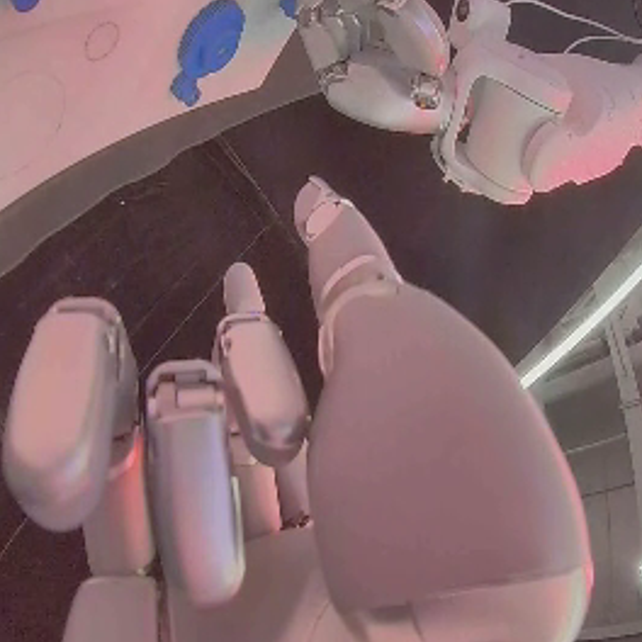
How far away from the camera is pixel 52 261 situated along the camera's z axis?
23.44 inches

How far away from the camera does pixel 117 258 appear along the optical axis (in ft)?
2.345

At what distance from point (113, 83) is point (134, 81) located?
0.072 feet

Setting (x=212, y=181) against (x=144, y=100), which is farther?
(x=212, y=181)

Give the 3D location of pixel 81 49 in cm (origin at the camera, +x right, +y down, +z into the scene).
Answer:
(-14.1, -12.6, 13.7)

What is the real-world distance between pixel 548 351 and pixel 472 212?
1.521 metres

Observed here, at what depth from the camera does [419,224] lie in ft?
3.359

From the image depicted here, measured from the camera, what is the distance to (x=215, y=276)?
0.924m

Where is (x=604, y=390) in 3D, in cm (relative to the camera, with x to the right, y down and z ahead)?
(227.3, 43.8, 201.3)

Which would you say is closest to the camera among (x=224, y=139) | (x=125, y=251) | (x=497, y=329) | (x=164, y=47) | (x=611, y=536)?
(x=164, y=47)

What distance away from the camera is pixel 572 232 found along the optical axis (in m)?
0.950

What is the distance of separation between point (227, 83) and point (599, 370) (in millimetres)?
2969

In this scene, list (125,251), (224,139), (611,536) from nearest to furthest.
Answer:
(125,251)
(224,139)
(611,536)

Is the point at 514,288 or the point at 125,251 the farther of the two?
the point at 514,288

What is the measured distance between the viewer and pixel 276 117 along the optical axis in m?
0.901

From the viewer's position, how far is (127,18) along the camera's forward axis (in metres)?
0.150

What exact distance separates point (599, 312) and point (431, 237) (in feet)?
5.783

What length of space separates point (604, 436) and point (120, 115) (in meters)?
3.064

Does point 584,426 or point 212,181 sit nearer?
point 212,181

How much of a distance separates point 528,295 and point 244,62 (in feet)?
3.834

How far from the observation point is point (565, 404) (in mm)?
2192

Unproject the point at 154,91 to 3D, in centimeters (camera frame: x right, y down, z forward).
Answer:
(-14.0, -15.3, 22.9)

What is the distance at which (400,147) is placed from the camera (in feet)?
2.998
